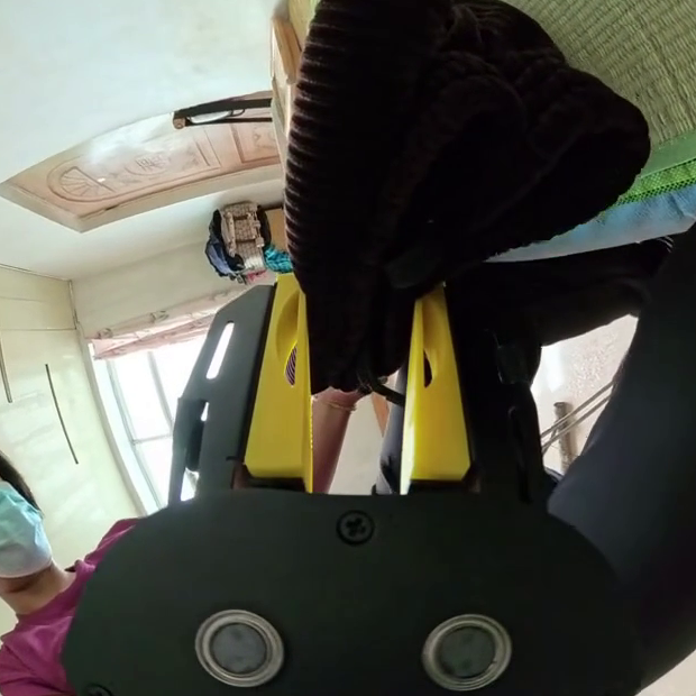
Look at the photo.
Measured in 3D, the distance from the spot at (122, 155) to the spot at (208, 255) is 162.4 centimetres.
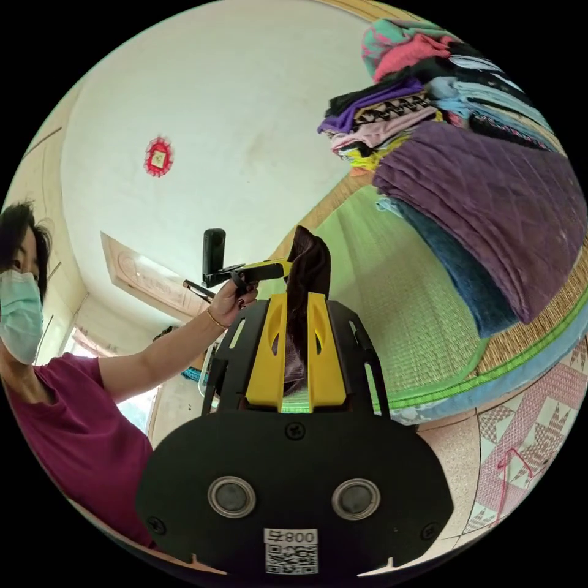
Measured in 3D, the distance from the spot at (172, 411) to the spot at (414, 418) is 468.0 centimetres.
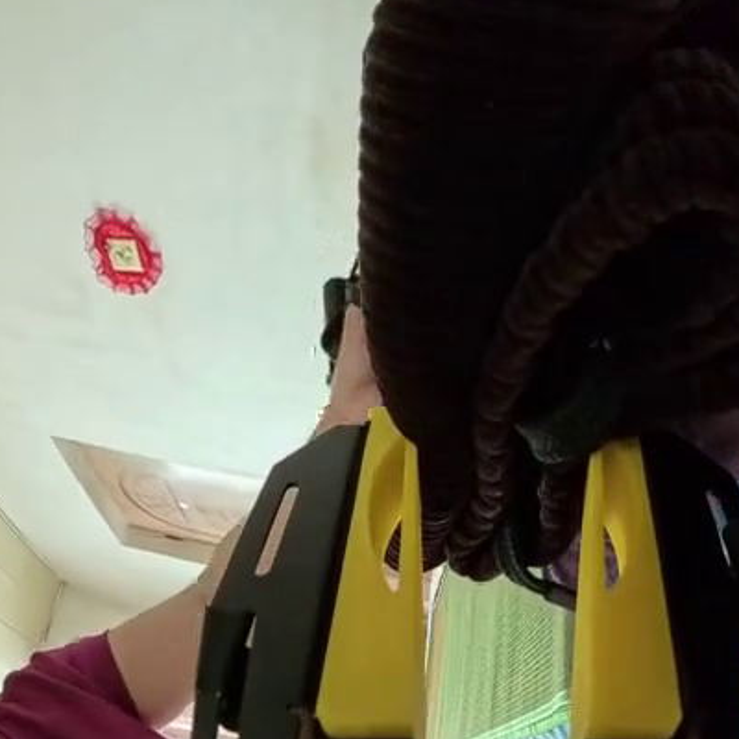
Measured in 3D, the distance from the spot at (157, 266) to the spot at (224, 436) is 100.0 centimetres.
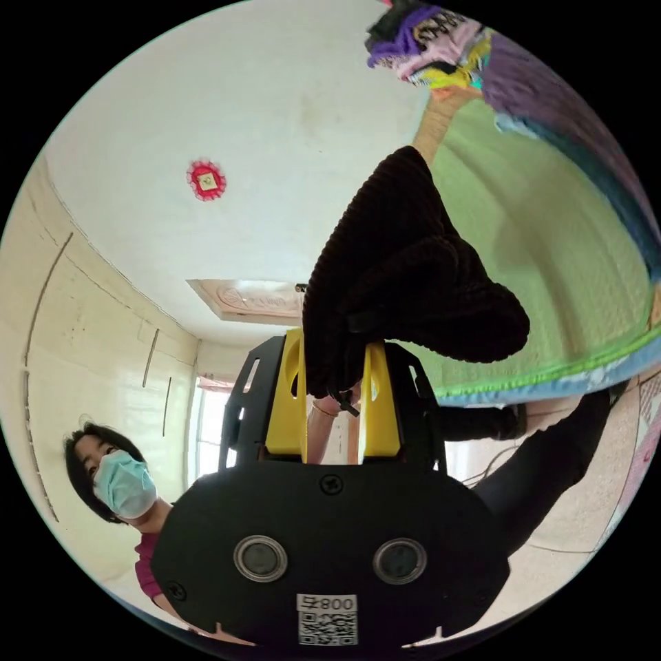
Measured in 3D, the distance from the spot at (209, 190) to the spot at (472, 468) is 299.4 centimetres.
